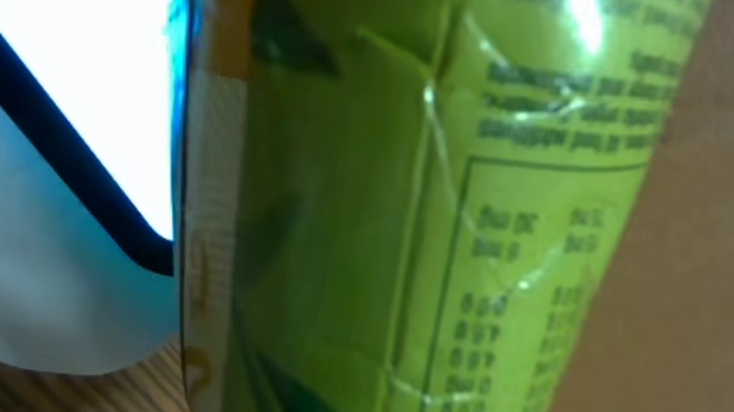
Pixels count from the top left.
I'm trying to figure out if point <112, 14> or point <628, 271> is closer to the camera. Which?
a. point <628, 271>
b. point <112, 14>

b. point <112, 14>

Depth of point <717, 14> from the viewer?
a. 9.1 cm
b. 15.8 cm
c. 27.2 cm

b. 15.8 cm

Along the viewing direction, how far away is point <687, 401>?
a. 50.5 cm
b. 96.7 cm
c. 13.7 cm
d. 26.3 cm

d. 26.3 cm

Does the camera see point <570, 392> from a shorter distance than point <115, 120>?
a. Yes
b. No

b. No

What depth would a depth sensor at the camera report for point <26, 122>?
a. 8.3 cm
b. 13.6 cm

a. 8.3 cm

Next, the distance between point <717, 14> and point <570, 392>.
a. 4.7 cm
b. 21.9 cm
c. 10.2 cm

b. 21.9 cm

